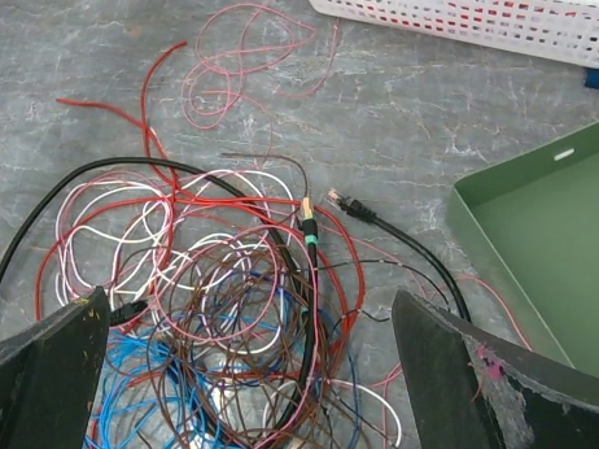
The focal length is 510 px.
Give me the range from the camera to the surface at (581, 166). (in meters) Around 0.418m.
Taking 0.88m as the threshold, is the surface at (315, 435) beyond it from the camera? No.
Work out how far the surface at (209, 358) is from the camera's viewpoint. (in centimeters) I'd estimate 38.6cm.
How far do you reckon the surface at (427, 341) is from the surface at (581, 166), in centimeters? 35.8cm
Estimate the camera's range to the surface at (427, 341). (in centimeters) About 12.4cm from the camera.
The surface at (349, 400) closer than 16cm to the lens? No.
